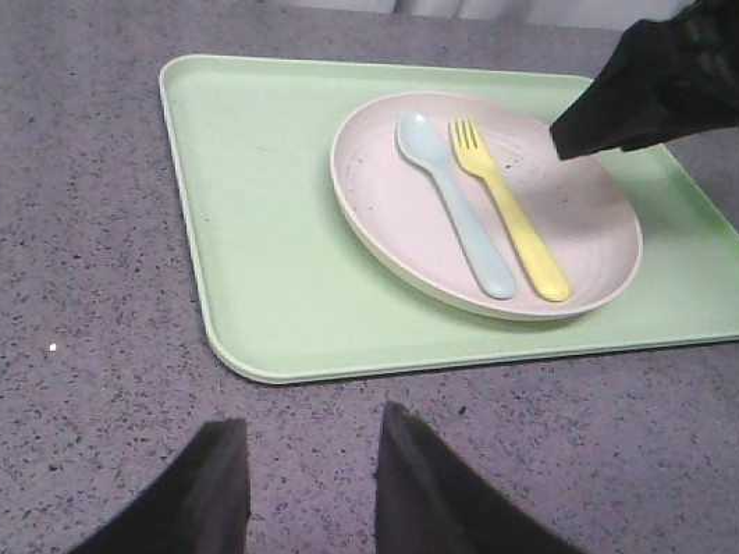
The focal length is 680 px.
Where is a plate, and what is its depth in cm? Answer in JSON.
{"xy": [572, 201], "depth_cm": 46.6}
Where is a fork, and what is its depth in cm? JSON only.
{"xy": [549, 279], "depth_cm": 40.5}
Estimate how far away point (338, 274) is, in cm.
38.6
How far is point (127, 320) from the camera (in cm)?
33.8
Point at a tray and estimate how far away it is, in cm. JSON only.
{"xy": [301, 305], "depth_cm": 36.6}
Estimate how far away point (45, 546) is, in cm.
26.4
